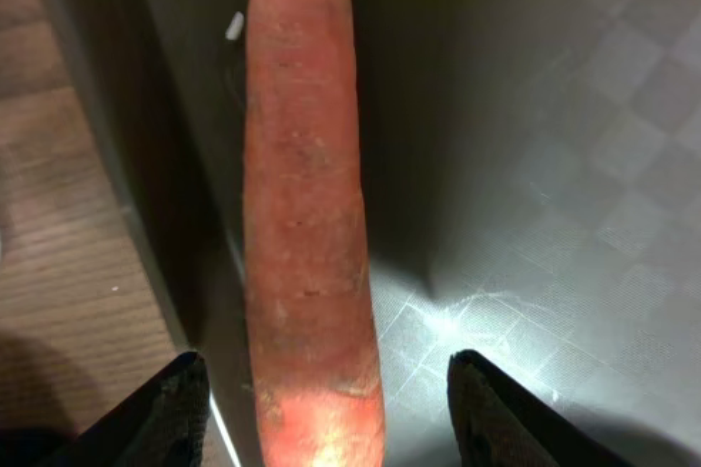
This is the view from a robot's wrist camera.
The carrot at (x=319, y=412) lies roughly 7 millimetres from the fingertips.
